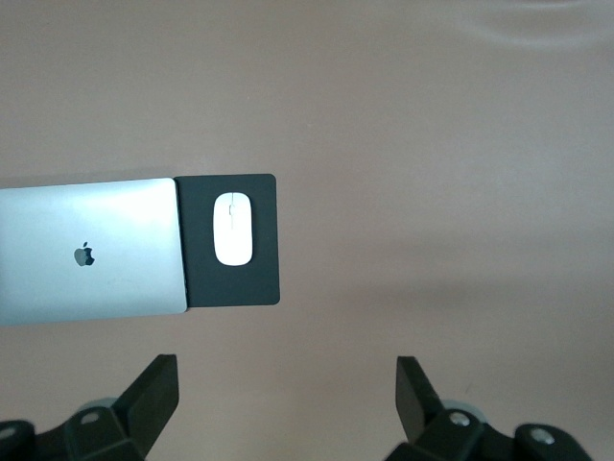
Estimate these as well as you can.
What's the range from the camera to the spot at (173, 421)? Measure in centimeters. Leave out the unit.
61.4

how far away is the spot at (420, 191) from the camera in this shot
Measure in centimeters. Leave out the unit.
59.5

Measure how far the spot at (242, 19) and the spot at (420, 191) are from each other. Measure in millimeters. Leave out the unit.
384

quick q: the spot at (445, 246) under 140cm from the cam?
yes

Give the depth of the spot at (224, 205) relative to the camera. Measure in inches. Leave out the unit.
22.7

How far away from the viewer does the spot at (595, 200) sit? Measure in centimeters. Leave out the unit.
60.4

